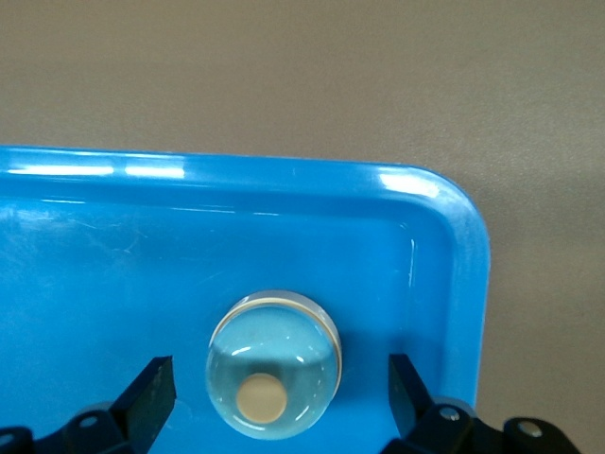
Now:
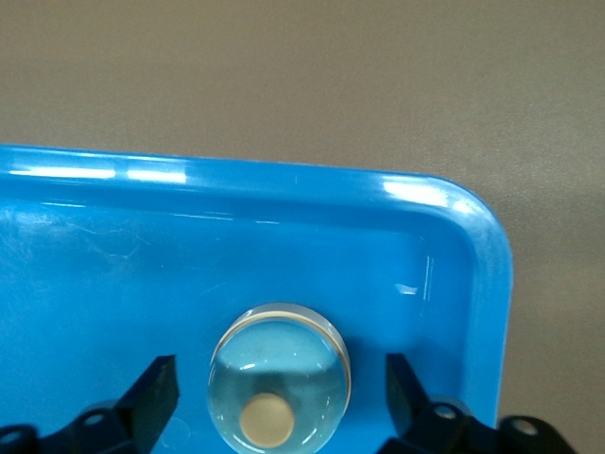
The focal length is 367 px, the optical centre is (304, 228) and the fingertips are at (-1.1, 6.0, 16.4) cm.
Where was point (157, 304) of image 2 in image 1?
[157, 294]
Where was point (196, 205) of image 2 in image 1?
[192, 199]
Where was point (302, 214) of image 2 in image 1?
[293, 205]
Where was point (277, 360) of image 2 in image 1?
[271, 342]
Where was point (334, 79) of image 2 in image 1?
[320, 74]
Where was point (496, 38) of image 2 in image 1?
[475, 30]
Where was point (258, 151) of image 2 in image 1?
[248, 146]
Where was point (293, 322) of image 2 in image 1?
[286, 307]
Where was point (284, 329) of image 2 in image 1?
[277, 314]
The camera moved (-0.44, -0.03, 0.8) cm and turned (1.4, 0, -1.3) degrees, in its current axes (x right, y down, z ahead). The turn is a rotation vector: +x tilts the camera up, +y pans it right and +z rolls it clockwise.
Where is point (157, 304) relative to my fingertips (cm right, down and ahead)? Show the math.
Same point in image 1: (157, 294)
Lens distortion: small
Without the rotation = (157, 294) rotated by (-1.4, 0, 1.3) degrees = (155, 300)
Disparity in y = 300 − 304 = -4 px, too small to triangulate
Depth by eye ≈ 17.6 cm
Right of the camera = (x − centre x) × depth / focal length = (157 − 304) × 17.6 / 367 = -7.0 cm
Down from the camera = (y − centre y) × depth / focal length = (304 − 228) × 17.6 / 367 = 3.6 cm
Offset = (right, down, depth) − fingertips = (-7.0, 3.6, 17.6) − (-1.1, 6.0, 16.4) = (-5.9, -2.4, 1.2) cm
Between the fingers? no
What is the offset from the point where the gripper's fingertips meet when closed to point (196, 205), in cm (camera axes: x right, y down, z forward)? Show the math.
Same point in image 1: (192, 199)
Lens distortion: small
Without the rotation = (192, 199) rotated by (-1.4, 0, 1.3) degrees = (193, 205)
Disparity in x = 193 − 196 = -3 px, too small to triangulate
Depth by eye ≈ 16.3 cm
Right of the camera = (x − centre x) × depth / focal length = (196 − 304) × 16.3 / 367 = -4.8 cm
Down from the camera = (y − centre y) × depth / focal length = (205 − 228) × 16.3 / 367 = -1.0 cm
Offset = (right, down, depth) − fingertips = (-4.8, -1.0, 16.3) − (-1.1, 6.0, 16.4) = (-3.7, -7.0, -0.1) cm
Between the fingers? no
